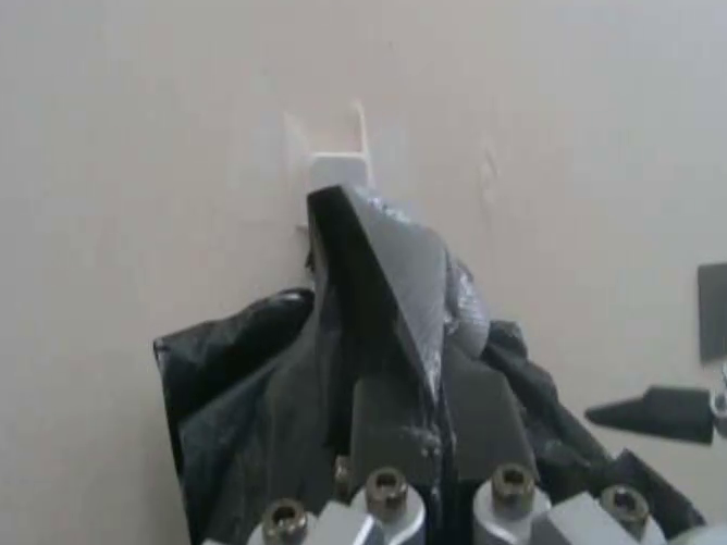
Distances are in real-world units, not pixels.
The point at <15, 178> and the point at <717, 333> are 70 cm apart.
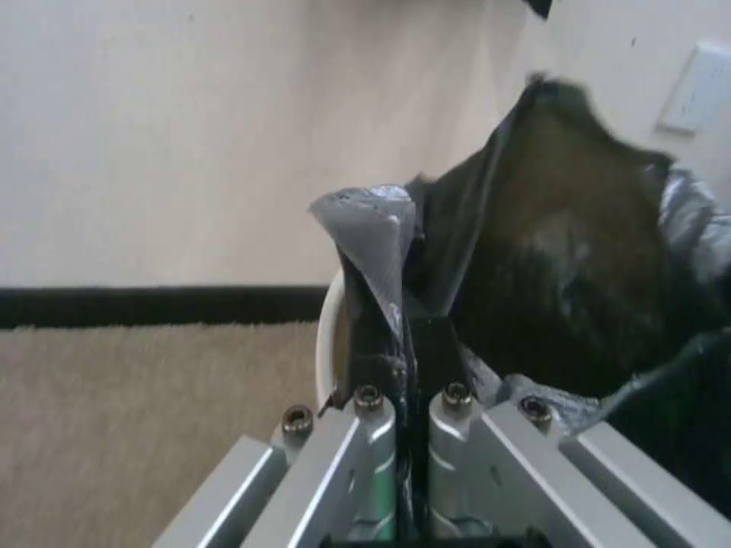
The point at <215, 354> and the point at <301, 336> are 13 cm apart.
